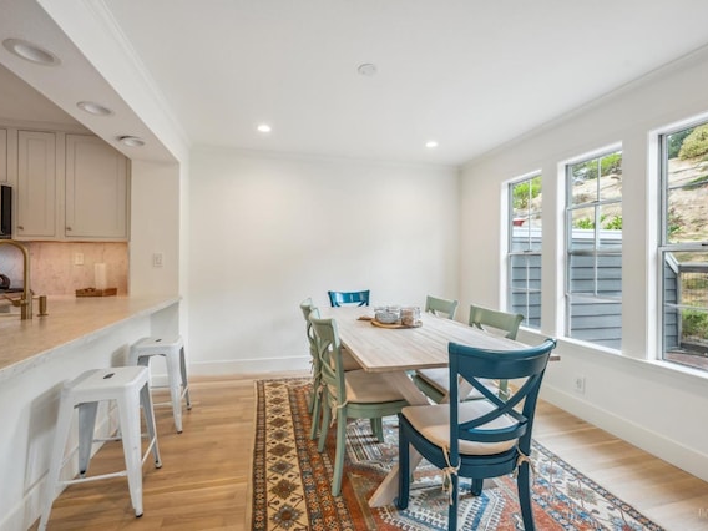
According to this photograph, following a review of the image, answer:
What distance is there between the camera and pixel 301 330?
3.83 m

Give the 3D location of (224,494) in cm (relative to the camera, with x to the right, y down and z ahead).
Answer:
(-70, 123, 176)

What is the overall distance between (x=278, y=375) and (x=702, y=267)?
353 cm

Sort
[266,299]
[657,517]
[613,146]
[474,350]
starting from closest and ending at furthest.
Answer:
[474,350] < [657,517] < [613,146] < [266,299]

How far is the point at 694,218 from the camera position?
220 centimetres

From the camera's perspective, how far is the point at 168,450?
214 centimetres

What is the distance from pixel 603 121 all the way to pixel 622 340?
5.46 feet

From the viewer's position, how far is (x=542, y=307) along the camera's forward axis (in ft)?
10.3

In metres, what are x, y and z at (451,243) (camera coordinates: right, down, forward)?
(1.27, -0.28, 4.39)

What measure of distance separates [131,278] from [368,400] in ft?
8.64

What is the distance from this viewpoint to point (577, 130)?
2834 millimetres

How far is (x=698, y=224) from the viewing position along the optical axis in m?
2.18

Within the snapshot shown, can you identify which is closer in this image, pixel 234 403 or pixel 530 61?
pixel 530 61

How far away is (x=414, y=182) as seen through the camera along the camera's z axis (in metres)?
4.25

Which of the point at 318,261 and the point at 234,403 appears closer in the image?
the point at 234,403

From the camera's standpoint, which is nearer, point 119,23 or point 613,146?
point 119,23

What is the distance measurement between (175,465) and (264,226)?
2.43m

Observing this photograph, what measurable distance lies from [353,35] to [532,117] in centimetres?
191

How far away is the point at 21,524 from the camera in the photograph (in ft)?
4.78

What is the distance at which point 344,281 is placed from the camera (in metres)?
4.01

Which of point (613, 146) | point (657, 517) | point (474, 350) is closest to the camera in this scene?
point (474, 350)

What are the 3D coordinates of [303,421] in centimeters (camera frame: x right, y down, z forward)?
(-40, 121, 256)

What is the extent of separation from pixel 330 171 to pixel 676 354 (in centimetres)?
340
